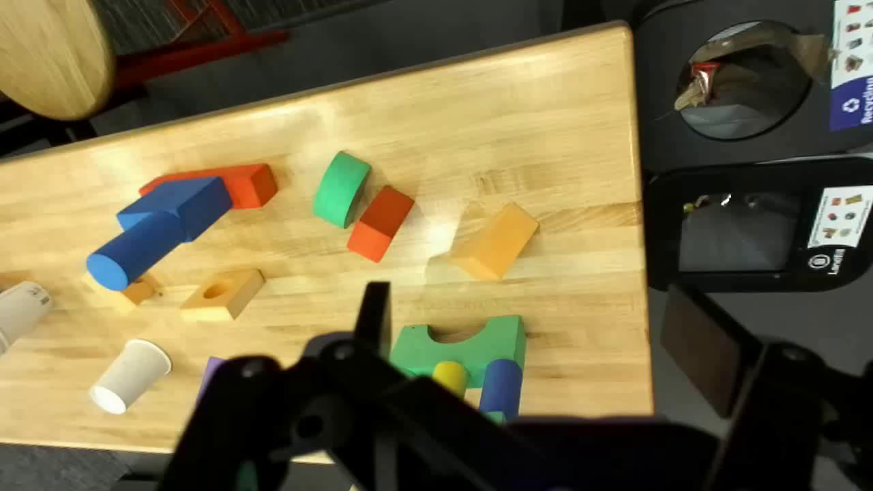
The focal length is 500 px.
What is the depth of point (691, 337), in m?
0.143
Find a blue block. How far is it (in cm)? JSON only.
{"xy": [195, 200], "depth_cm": 48.5}
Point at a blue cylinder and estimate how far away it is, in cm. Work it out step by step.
Pixel: (123, 260)
Edge pixels: (96, 280), (179, 219)
Span in the image = sqrt((179 - 96)^2 + (280 - 219)^2) = 103 px
Real span: about 8.4 cm
Depth = focal length * real span / span in the image = 500 * 8.4 / 103 = 40.8 cm
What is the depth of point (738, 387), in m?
0.124
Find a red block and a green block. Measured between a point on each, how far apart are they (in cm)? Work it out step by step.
Red block: pixel (374, 232), depth: about 46.6 cm
Green block: pixel (341, 186), depth: about 50.1 cm
Offset in the image plane: about 6.0 cm
Depth offset = 50.1 - 46.6 = 3.5 cm
Total distance = sqrt(offset in the image plane^2 + depth offset^2) = sqrt(6.0^2 + 3.5^2) = 6.9 cm
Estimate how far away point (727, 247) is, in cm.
102.3
